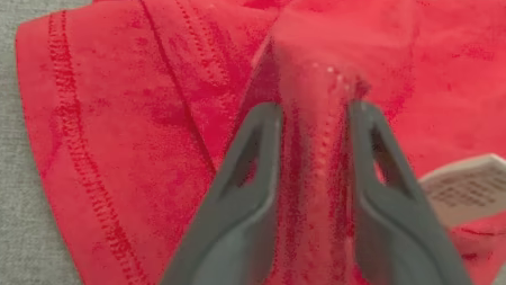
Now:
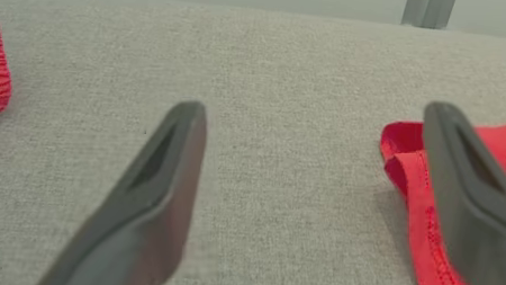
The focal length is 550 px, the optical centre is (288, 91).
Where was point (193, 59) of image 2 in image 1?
out of view
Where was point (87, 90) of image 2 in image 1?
out of view
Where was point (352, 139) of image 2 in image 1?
out of view
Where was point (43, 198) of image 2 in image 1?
out of view
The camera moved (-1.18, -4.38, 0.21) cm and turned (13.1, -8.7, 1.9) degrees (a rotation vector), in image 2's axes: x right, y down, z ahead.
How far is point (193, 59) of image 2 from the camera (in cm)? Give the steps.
In image 1: out of view, so can't triangulate
Estimated depth ~ 37.2 cm
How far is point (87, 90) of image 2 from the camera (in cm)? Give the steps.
In image 1: out of view, so can't triangulate
Estimated depth ~ 32.3 cm
